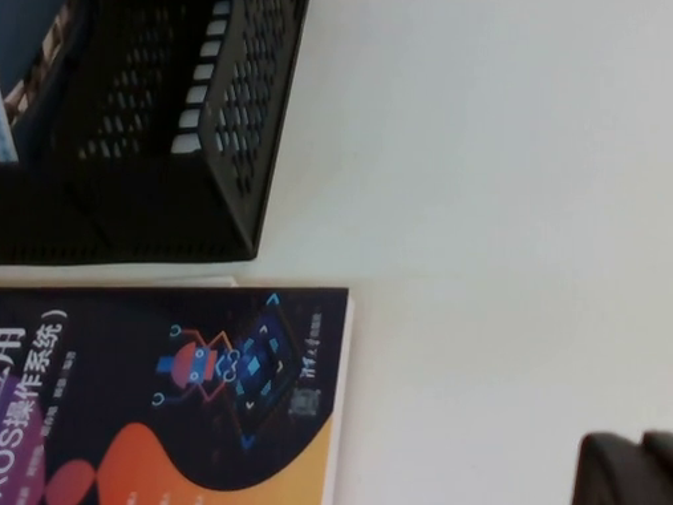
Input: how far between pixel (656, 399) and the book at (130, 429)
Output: Roughly 248 millimeters.
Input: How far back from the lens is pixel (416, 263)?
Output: Depth: 447 millimeters.
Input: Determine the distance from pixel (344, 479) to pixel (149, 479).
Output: Roughly 91 millimeters in a straight line.
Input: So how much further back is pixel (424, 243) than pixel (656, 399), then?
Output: Close to 76 millimeters.
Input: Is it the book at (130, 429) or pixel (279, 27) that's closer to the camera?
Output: The book at (130, 429).
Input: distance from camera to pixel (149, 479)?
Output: Around 368 millimeters.
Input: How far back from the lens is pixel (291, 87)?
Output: Maybe 550 millimeters.
